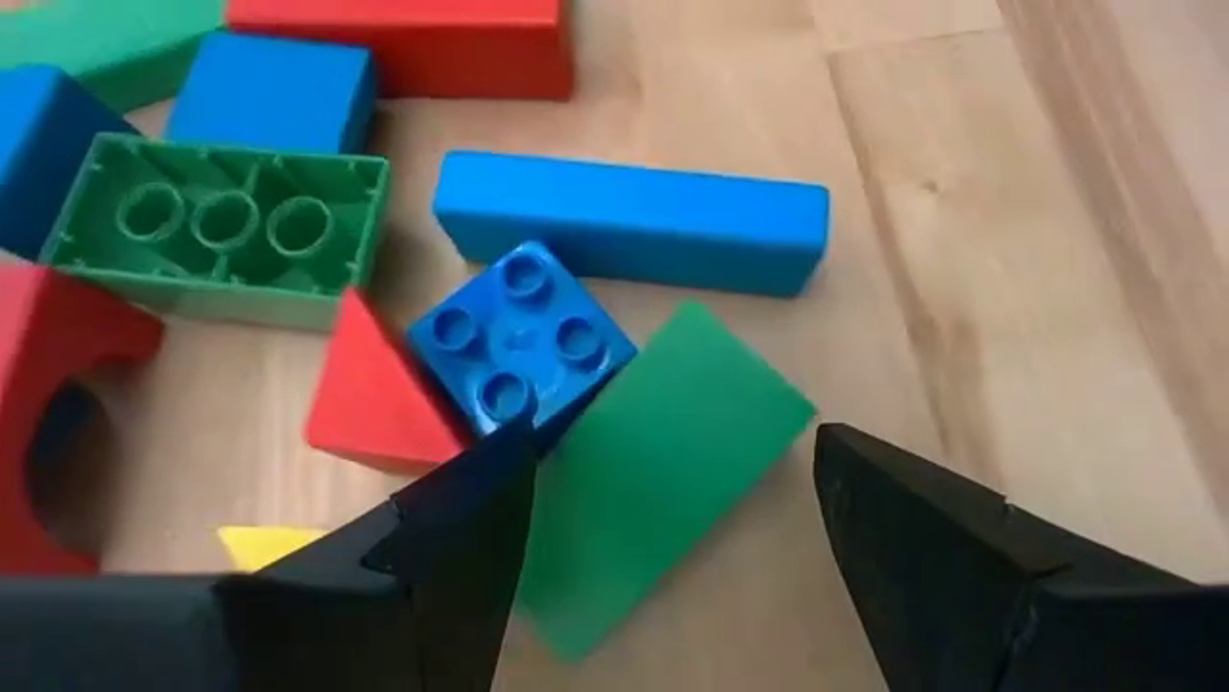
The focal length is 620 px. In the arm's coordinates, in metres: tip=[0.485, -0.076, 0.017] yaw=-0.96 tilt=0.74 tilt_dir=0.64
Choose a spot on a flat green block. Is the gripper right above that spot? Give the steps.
Flat green block: at (665, 473)
Spot straight below the gripper: (677, 460)
Offset right in the image: about -0.002 m
Offset up in the image: about -0.003 m
Image right, in the arm's axes = (cos(yaw), sin(yaw)) = (cos(-0.96), sin(-0.96)) = (0.574, -0.819)
Image up, in the arm's axes = (-sin(yaw), cos(yaw)) = (0.819, 0.574)
Move = offset right * image right + offset up * image up = -0.002 * (0.574, -0.819) + (-0.003) * (0.819, 0.574) = (-0.004, 0.000) m
Goal = tip + move = (0.485, -0.076) + (-0.004, 0.000) = (0.481, -0.076) m
Length of the move = sqrt((-0.004)^2 + 0.000^2) = 0.004 m
Lined up (within 0.02 m)? 0.004 < 0.02, so yes
